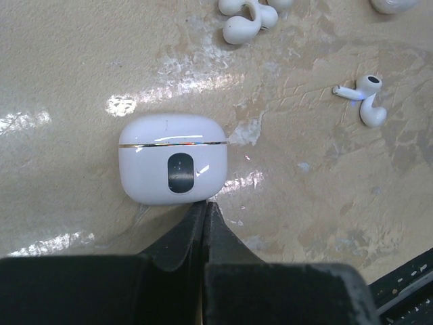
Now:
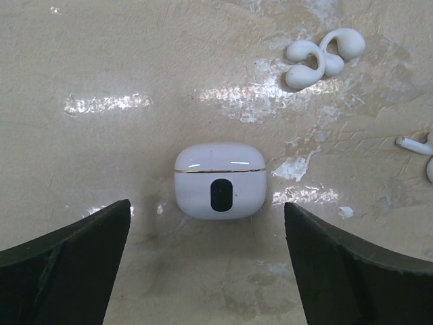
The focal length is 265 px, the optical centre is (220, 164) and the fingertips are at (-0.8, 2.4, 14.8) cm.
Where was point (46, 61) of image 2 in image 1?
out of view
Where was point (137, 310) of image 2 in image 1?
out of view
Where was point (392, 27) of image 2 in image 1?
out of view
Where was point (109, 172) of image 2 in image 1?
[22, 176]
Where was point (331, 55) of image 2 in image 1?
[264, 5]
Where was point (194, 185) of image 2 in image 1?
[147, 162]
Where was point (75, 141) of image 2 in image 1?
out of view
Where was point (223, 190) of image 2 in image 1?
[183, 166]
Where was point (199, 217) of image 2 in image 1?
[155, 204]
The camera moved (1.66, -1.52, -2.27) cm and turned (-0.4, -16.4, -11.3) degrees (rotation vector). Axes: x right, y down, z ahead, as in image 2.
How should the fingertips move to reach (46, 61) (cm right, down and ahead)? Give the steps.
Same point in image 1: out of view, so can't triangulate
Estimated depth ≈ 15.6 cm
Right of the camera ≈ -10.4 cm
Down from the camera ≈ -6.1 cm
Offset = (right, down, depth) − fingertips = (-10.4, -6.1, 15.6) − (-0.8, 2.4, 14.8) = (-9.6, -8.5, 0.8) cm
Would the fingertips close on that exact spot? no
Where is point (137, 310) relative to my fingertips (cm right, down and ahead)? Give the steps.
Same point in image 1: out of view, so can't triangulate
Estimated depth ≈ 17.7 cm
Right of the camera ≈ -5.6 cm
Down from the camera ≈ 9.9 cm
Offset = (right, down, depth) − fingertips = (-5.6, 9.9, 17.7) − (-0.8, 2.4, 14.8) = (-4.8, 7.5, 2.9) cm
Would the fingertips close on that exact spot? no
